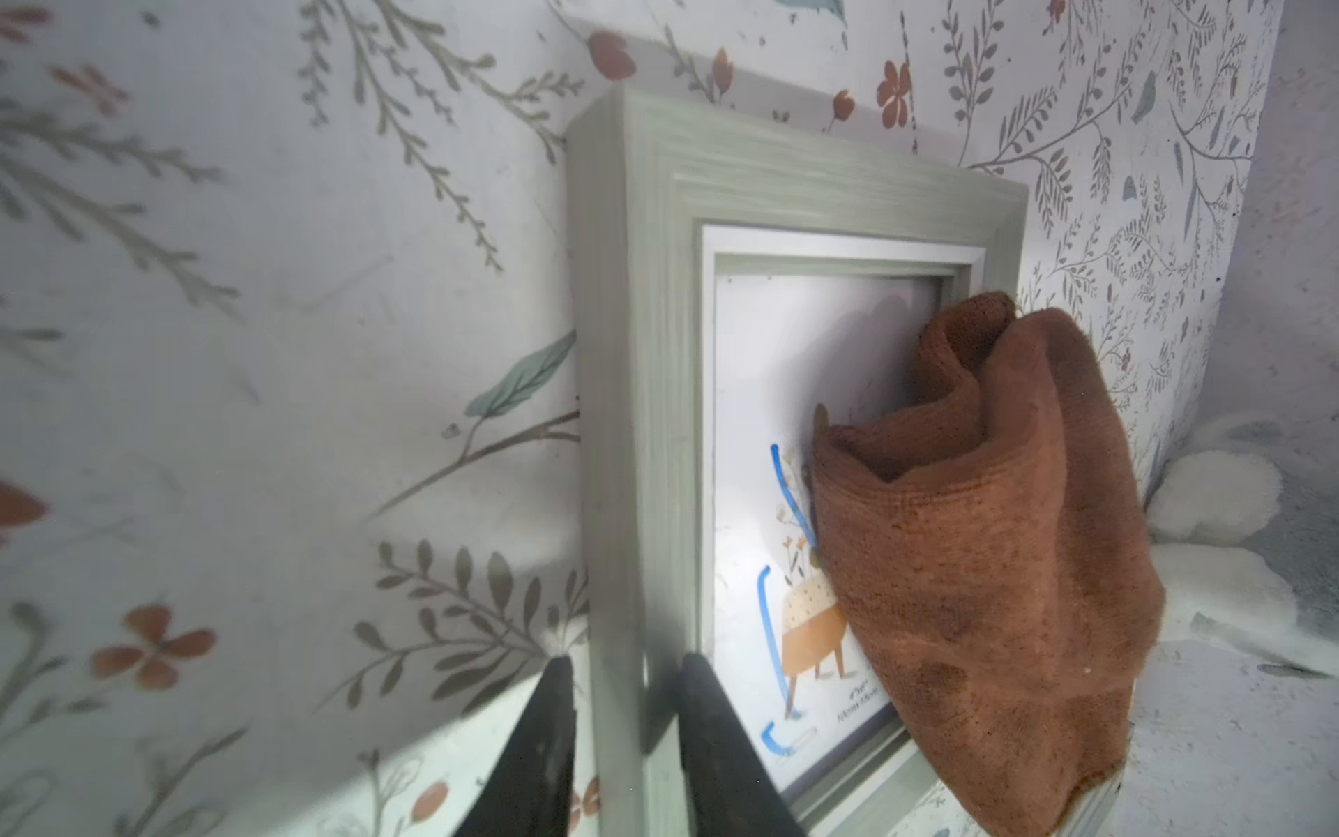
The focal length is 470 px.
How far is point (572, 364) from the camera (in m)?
0.092
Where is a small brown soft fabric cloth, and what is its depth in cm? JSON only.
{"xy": [983, 538], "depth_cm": 10.7}
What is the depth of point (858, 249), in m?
0.111
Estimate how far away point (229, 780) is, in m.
0.074
